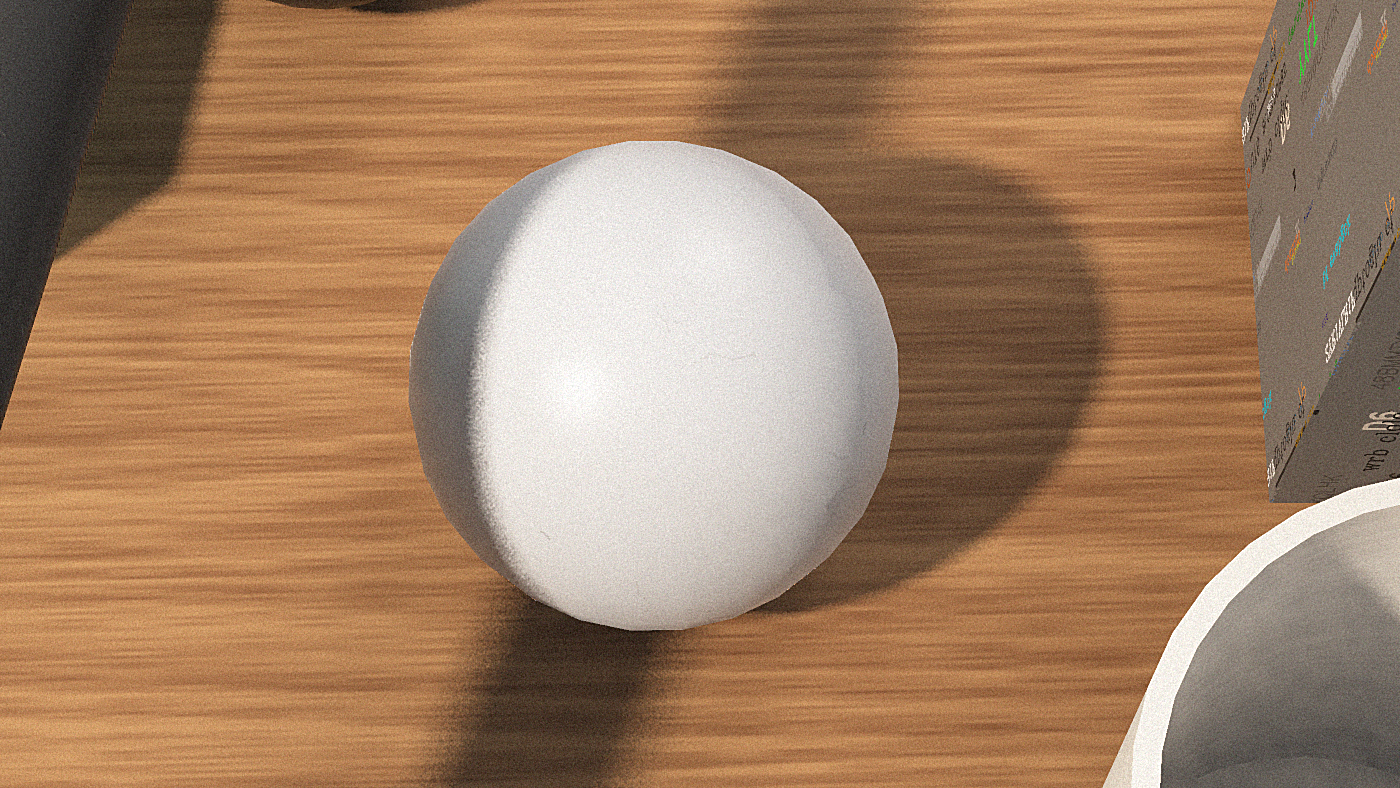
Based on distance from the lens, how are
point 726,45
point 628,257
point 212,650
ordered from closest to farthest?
point 628,257, point 212,650, point 726,45

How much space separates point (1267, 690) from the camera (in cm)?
38.3

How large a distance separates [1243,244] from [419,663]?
14.0 centimetres

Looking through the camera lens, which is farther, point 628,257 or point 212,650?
point 212,650

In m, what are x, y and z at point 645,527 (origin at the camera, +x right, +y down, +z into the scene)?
(-0.007, 0.017, 0.378)

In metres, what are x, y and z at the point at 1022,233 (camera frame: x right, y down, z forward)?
(0.049, -0.024, 0.453)

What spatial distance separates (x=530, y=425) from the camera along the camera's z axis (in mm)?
377

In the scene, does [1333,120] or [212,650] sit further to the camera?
[212,650]

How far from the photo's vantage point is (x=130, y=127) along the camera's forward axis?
1.508 feet

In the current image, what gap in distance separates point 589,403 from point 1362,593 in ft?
0.319

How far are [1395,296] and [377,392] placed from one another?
6.02 inches

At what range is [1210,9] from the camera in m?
0.469

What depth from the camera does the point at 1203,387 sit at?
443mm

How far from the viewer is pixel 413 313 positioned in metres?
0.447

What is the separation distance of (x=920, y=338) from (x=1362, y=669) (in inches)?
3.70

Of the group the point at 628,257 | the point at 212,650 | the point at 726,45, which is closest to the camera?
the point at 628,257

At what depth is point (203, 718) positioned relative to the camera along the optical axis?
0.422 meters

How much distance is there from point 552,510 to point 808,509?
0.033 meters

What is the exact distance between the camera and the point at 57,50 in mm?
315

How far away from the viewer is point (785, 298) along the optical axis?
0.380 meters

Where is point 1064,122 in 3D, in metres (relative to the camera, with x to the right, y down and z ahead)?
(0.056, -0.042, 0.460)

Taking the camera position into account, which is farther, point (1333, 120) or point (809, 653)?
point (809, 653)

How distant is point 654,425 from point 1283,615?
81 millimetres
